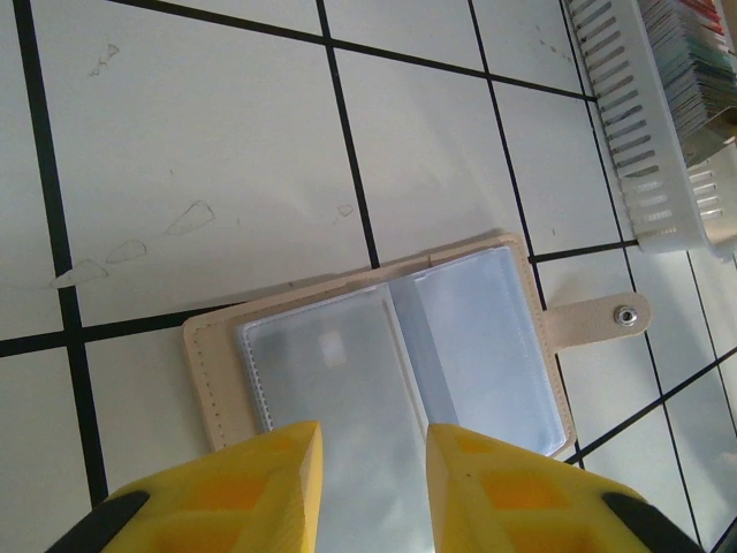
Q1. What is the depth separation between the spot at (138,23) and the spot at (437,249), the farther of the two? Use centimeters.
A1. About 5.5 centimeters

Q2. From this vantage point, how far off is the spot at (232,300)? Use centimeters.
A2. About 14.0 centimeters

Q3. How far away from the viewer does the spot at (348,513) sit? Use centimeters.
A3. About 14.3 centimeters

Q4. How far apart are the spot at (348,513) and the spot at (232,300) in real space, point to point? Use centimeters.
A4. About 7.6 centimeters

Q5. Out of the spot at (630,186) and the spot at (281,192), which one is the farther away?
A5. The spot at (630,186)

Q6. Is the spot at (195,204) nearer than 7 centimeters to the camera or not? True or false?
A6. False

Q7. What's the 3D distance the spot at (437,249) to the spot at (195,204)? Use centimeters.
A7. About 10.0 centimeters

